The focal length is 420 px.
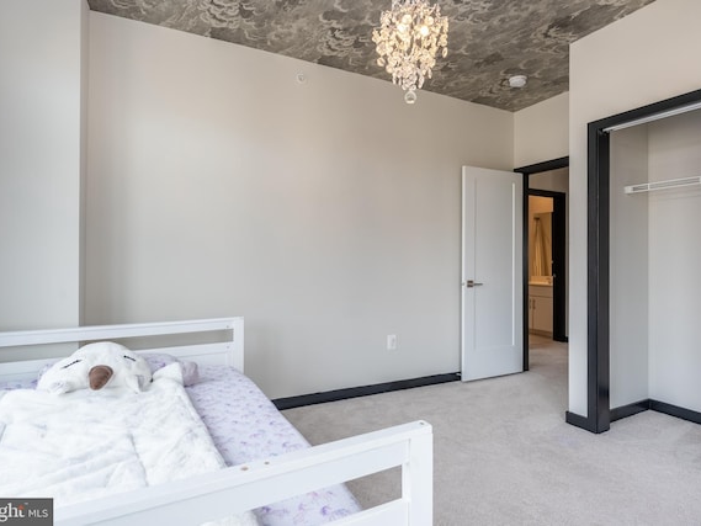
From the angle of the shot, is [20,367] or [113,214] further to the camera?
[113,214]

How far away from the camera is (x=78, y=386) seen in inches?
68.6

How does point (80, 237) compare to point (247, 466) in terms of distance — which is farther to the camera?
point (80, 237)

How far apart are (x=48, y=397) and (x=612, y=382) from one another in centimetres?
323

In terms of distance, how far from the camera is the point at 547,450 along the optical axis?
2.41 meters

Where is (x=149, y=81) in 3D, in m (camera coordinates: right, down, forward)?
(-1.30, -1.18, 2.73)

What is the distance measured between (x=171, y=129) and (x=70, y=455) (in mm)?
2159

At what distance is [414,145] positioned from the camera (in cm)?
366

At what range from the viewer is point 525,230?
4.16m

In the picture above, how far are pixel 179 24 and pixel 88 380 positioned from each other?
88.6 inches

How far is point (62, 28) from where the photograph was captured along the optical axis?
229 cm

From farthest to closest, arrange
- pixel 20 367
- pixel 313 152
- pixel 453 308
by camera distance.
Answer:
1. pixel 453 308
2. pixel 313 152
3. pixel 20 367

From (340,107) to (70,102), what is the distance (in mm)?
1814

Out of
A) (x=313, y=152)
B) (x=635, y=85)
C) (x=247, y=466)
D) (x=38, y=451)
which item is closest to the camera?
(x=247, y=466)

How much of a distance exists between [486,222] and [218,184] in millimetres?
2430

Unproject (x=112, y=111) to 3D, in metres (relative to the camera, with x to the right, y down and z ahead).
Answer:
(-1.48, -0.95, 2.64)

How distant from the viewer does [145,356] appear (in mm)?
2150

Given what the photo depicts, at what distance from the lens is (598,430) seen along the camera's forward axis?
8.58ft

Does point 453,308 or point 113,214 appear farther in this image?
point 453,308

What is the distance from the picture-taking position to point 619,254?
2.89 metres

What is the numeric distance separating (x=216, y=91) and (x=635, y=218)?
314 cm

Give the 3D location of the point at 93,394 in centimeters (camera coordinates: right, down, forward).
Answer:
(-104, 53, 170)

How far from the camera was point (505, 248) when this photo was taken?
4043 millimetres
